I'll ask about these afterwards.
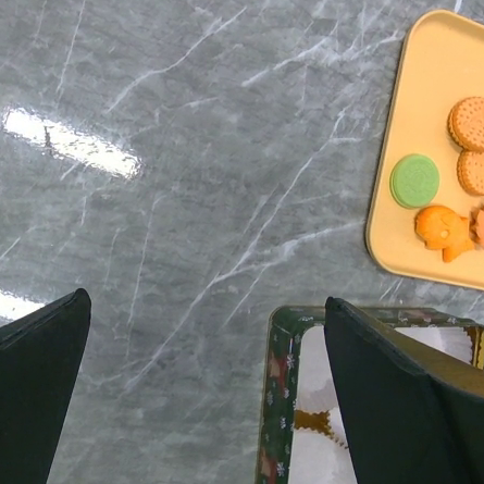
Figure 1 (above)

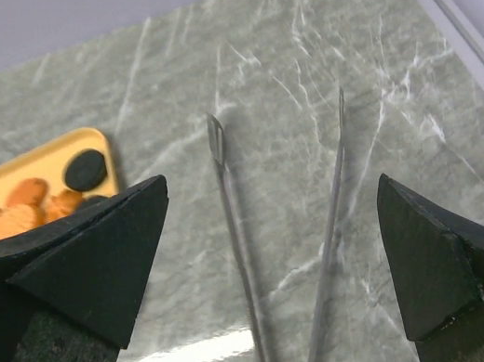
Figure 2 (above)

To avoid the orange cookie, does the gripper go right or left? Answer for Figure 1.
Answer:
Left.
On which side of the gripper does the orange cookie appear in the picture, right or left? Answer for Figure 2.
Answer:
Left.
